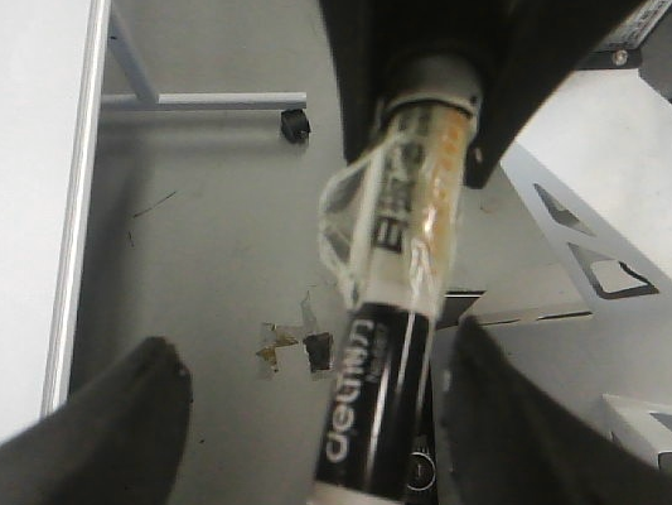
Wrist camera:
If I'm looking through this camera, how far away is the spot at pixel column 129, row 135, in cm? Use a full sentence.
In this image, the depth of the spot at pixel column 129, row 135 is roughly 119.1 cm.
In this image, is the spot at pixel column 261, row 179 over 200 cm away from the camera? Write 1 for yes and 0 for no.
0
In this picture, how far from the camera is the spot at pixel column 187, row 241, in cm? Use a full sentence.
The spot at pixel column 187, row 241 sits 112.9 cm from the camera.
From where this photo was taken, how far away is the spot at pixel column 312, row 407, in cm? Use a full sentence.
The spot at pixel column 312, row 407 lies at roughly 105.2 cm from the camera.
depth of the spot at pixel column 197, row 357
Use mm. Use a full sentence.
The depth of the spot at pixel column 197, row 357 is 1069 mm.
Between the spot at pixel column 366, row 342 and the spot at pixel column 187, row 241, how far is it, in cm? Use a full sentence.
A string stretched from the spot at pixel column 187, row 241 to the spot at pixel column 366, row 342 would measure 106.8 cm.
